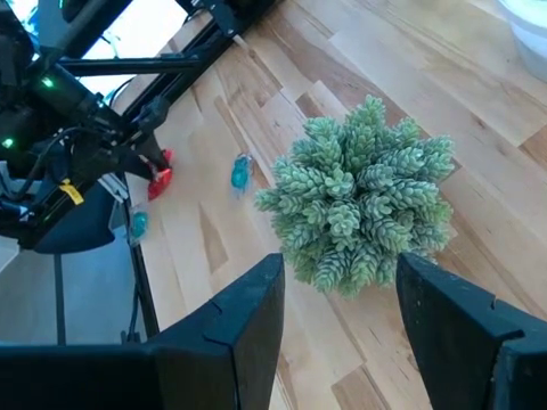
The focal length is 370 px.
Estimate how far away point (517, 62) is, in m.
0.357
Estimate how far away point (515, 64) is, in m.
0.358
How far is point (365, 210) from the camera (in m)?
0.250
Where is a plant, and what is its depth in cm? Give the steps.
Pixel: (361, 210)
Edges: (281, 239), (452, 144)
Span in pixels = √((452 − 281)² + (239 − 144)²) = 196 px
Physical span ≈ 14.0 cm
Distance from the camera = focal length × physical span ÷ span in pixels = 370 × 14.0 ÷ 196 = 26.4 cm
